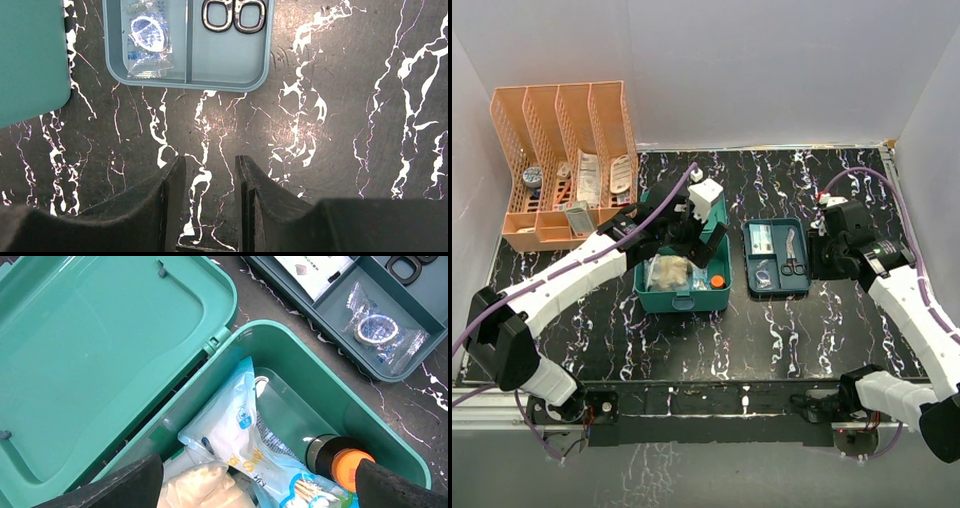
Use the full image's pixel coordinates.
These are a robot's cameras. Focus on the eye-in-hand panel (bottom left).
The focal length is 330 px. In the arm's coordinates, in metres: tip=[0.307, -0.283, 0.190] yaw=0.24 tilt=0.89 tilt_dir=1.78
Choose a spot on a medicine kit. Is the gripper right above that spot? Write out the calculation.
Medicine kit: at (100, 345)
Going straight down, the gripper lands at: (255, 449)
Offset right in the image ≈ -0.115 m
Offset up in the image ≈ 0.078 m
Image right, in the arm's axes = (cos(yaw), sin(yaw)) = (cos(0.24), sin(0.24)) = (0.971, 0.238)
Image up, in the arm's axes = (-sin(yaw), cos(yaw)) = (-0.238, 0.971)
Move = offset right × image right + offset up × image up = -0.115 × (0.971, 0.238) + 0.078 × (-0.238, 0.971) = (-0.130, 0.048) m
Target = tip + move = (0.307, -0.283) + (-0.130, 0.048) = (0.177, -0.235) m
Distance to move = √((-0.130)² + 0.048²) = 0.139 m
Lined up (within 0.02 m)? 0.139 ≥ 0.02, so no
